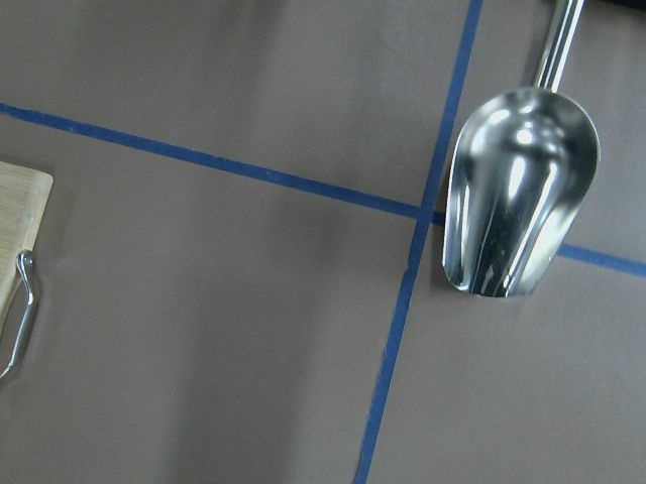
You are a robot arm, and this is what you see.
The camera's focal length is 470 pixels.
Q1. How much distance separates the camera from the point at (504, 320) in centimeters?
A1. 35.0 cm

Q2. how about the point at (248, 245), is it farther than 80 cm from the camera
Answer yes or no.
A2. no

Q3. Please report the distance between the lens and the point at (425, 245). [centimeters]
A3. 35.7 cm

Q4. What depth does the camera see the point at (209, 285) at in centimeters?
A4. 35.8 cm

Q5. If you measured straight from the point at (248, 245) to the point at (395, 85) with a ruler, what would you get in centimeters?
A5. 17.1 cm

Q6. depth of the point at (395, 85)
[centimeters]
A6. 36.9 cm

